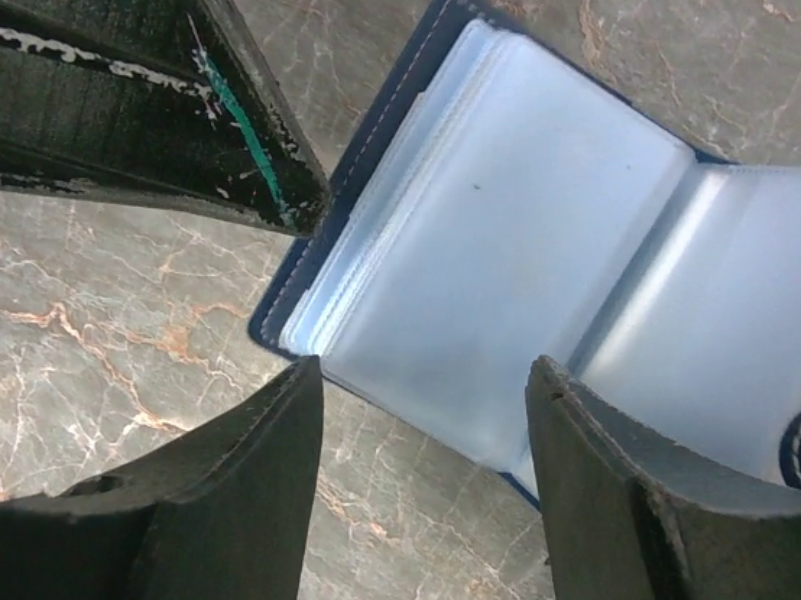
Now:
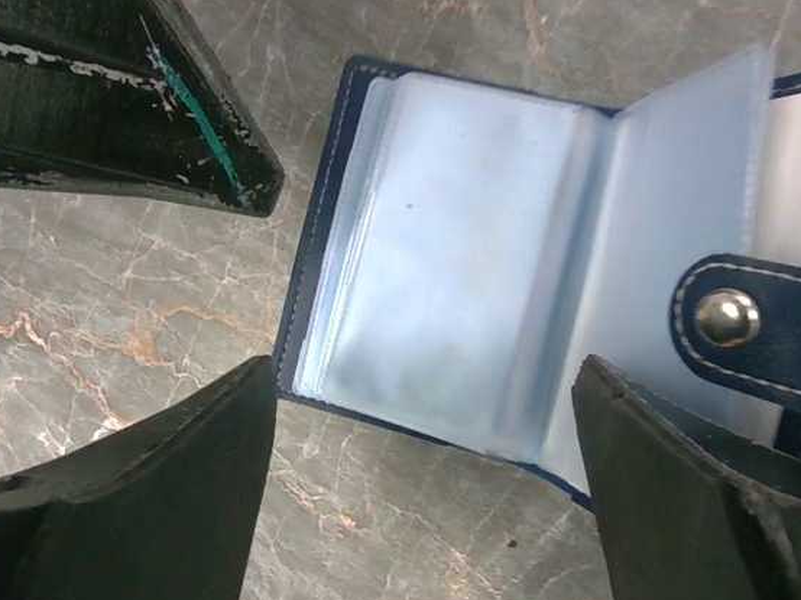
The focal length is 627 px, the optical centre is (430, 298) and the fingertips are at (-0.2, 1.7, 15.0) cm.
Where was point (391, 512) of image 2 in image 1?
[423, 523]
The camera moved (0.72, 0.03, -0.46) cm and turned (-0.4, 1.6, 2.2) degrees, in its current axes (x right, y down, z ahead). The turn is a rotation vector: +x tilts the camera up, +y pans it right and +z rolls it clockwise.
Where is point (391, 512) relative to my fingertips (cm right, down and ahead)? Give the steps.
Match in image 1: (423, 523)
Lens distortion: small
Without the rotation = (423, 523) rotated by (0.4, -1.6, -2.2) degrees = (414, 519)
Disparity in x = 414 − 391 = 23 px
Pixels from centre = 414 − 430 = -16 px
Depth = (focal length × move right − pixels from centre × move ahead) / disparity = (627 × 0.72 − (-16) × (-0.46)) / 23 = (451.44 − 7.36) / 23 = 444.08 / 23 = 19.3 cm
Right of the camera = (x − centre x) × depth / focal length = (391 − 430) × 19.3 / 627 = -1.2 cm
Down from the camera = (y − centre y) × depth / focal length = (512 − 298) × 19.3 / 627 = 6.6 cm
From the fingertips = (right, down, depth) − fingertips = (-1.2, 6.6, 19.3) − (-0.2, 1.7, 15.0) = (-1.0, 4.9, 4.3) cm
Between the fingers? no
